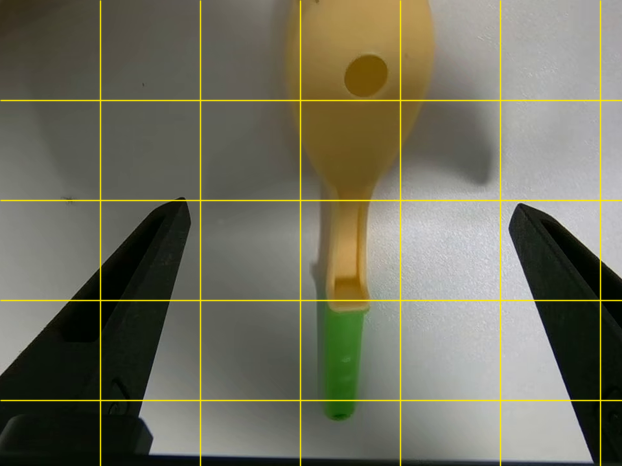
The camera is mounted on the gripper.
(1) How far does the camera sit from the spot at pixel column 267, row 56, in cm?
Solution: 11.7cm.
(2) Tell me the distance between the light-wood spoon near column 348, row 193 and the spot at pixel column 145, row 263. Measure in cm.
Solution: 6.0cm.
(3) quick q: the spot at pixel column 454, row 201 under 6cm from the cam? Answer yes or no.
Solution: No.
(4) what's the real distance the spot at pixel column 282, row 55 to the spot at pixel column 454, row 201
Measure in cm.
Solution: 7.4cm.
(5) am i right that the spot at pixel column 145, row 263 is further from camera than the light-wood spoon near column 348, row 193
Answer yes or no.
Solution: No.
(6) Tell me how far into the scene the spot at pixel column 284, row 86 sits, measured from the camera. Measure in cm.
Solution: 12.2cm.
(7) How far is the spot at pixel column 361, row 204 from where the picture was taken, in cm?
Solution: 13.1cm.
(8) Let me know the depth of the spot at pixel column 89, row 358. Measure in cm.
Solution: 7.4cm.
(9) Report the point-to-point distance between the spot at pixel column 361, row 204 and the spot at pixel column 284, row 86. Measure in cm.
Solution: 4.2cm.
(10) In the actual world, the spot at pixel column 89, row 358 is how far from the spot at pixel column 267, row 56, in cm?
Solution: 8.8cm.
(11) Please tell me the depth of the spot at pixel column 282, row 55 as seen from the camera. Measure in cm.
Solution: 11.8cm.
